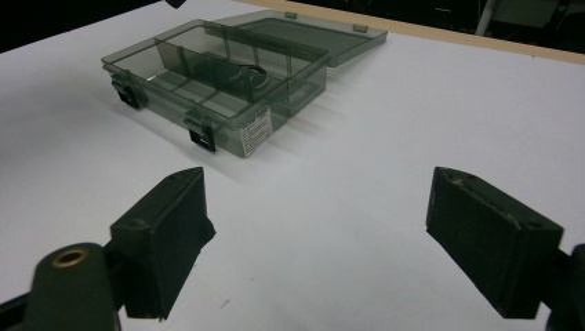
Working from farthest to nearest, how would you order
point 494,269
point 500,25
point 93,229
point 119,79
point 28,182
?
point 500,25 → point 119,79 → point 28,182 → point 93,229 → point 494,269

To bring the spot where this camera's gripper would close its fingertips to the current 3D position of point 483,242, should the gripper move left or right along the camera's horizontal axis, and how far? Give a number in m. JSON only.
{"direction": "right", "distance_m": 0.038}

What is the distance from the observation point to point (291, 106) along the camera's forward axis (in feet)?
0.877

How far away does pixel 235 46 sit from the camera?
0.359 m

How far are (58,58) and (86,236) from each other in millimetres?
342

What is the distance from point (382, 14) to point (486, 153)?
1919 mm

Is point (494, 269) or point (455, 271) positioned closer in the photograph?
point (494, 269)

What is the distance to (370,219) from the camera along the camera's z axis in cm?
19.7

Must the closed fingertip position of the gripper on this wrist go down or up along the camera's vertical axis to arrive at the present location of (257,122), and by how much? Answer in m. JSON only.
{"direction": "up", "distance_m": 0.040}

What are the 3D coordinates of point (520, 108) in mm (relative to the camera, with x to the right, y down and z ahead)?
(206, -51, 267)

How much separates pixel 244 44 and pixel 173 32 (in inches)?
3.47

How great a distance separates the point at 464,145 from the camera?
0.785 ft

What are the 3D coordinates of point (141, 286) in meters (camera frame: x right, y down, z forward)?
(-0.033, 0.026, 0.065)

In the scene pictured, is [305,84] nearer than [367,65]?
Yes

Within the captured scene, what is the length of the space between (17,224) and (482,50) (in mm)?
472

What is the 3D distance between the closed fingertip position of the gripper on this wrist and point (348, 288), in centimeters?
8.5

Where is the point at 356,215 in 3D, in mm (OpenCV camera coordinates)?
(43, 34, 200)

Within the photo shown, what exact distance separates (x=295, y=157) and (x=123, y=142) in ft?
0.525

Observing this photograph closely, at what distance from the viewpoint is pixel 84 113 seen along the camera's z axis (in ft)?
1.018

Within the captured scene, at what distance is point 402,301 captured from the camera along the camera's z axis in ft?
0.524

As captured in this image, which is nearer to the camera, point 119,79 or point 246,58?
point 119,79

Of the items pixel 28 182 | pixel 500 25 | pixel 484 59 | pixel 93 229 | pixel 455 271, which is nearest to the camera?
pixel 455 271

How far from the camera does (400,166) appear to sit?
0.748 ft

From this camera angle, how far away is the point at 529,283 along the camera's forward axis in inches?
2.55

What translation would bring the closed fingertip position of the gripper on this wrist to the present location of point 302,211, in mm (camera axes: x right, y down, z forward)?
(-1, 25, 93)

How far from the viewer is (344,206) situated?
20.6 cm

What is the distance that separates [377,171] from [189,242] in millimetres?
173
